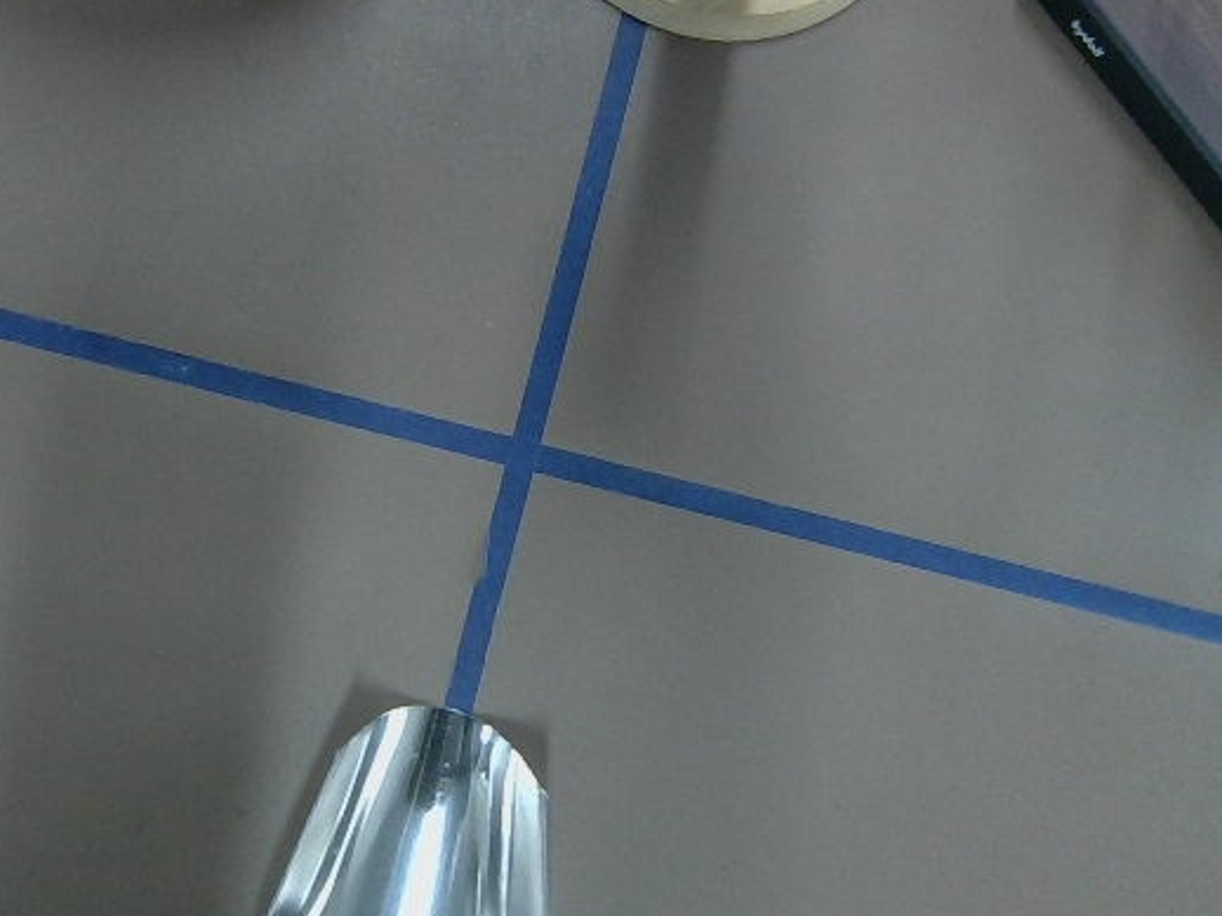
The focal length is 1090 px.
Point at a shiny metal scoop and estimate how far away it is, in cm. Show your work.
Location: (422, 839)
Edges: (307, 819), (545, 819)
Apparent size = 545 - 307 = 238 px
Real size ≈ 7.7 cm
Distance from the camera = focal length * real size / apparent size = 1090 * 7.7 / 238 = 35.3 cm
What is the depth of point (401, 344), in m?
0.372
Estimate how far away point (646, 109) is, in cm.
38.2
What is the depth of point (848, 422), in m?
0.383
